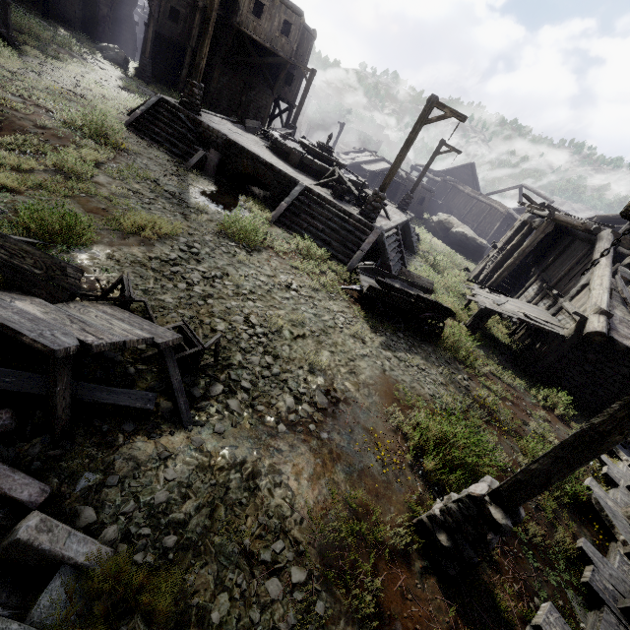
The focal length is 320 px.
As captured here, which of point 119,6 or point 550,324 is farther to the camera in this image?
point 119,6

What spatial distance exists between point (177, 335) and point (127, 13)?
142ft

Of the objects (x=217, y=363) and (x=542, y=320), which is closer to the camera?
(x=217, y=363)

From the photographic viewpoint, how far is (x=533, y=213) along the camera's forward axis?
55.8 feet

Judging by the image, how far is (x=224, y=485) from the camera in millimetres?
3869

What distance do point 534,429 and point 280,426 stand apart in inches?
292

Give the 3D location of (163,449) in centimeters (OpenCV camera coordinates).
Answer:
(-186, 166, 388)

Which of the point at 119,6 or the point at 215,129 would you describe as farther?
the point at 119,6

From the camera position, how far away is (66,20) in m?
29.1

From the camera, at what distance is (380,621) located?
3480mm

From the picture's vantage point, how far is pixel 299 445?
4.82 metres

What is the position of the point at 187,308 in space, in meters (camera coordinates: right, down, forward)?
(-2.47, -0.12, 6.11)

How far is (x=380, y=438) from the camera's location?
18.7ft

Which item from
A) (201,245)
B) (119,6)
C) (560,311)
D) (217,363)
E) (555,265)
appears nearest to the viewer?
(217,363)

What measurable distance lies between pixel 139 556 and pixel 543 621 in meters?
5.00

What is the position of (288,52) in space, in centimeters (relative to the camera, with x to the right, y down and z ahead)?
(-211, -2120, 2545)

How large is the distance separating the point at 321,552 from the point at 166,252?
21.8 feet

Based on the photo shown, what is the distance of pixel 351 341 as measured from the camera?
799 centimetres

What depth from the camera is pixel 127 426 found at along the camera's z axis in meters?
3.85

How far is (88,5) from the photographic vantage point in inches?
1227

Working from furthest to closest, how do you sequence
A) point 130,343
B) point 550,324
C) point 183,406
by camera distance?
1. point 550,324
2. point 183,406
3. point 130,343

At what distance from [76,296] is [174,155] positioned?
11.2 meters

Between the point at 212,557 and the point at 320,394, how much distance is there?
3.08 metres
